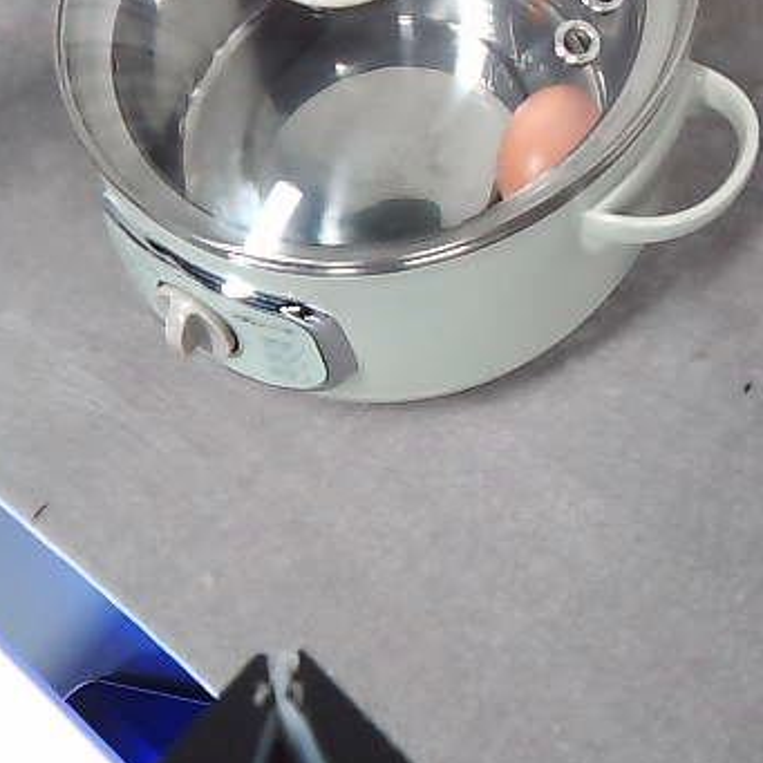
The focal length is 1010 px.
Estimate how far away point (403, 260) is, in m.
0.34
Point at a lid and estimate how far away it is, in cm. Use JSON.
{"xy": [305, 108], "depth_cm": 50.0}
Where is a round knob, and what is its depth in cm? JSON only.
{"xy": [191, 325], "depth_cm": 40.0}
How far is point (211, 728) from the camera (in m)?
0.10
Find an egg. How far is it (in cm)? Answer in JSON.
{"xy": [549, 124], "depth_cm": 39.9}
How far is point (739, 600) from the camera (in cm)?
42.0
